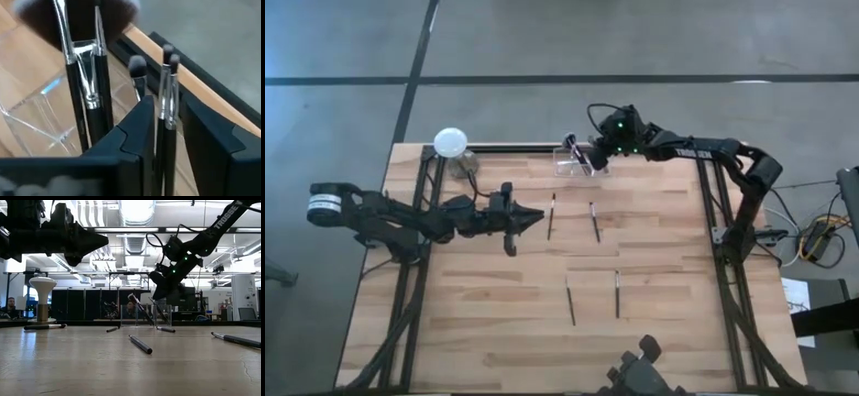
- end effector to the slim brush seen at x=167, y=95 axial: 0.7 cm.
